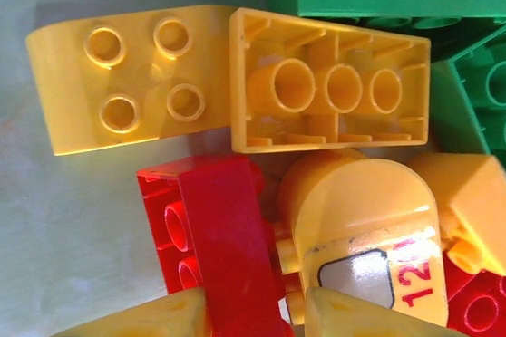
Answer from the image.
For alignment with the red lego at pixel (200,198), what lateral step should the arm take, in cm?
Left: 1.3 cm.
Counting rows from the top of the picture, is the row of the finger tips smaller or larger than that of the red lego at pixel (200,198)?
Larger.
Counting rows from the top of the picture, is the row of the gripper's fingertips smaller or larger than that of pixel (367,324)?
Smaller.
